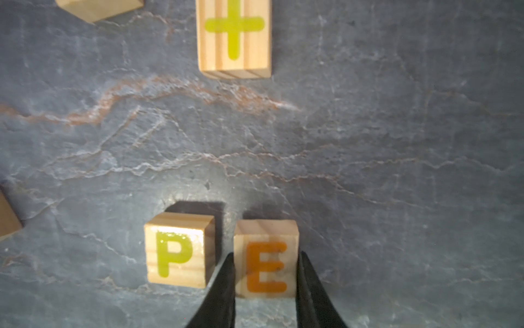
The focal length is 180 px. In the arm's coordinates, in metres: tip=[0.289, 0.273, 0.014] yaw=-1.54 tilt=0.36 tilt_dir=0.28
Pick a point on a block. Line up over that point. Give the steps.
Block: pixel (264, 239)
Where the gripper would land: (263, 265)
Gap right in the image ~ 0.002 m
Gap up in the image ~ 0.019 m
Image right, in the arm's axes = (cos(yaw), sin(yaw)) = (cos(-1.54), sin(-1.54)) = (0.031, -1.000)
Image up, in the arm's axes = (-sin(yaw), cos(yaw)) = (1.000, 0.031)
Move = gap right * image right + gap up * image up = 0.002 * (0.031, -1.000) + 0.019 * (1.000, 0.031) = (0.019, -0.001) m
Target = tip + move = (0.289, 0.273) + (0.019, -0.001) = (0.308, 0.272) m
Length of the move = sqrt(0.019**2 + (-0.001)**2) = 0.019 m
Lined up to begin with (within 0.02 m)? 0.019 < 0.02, so yes
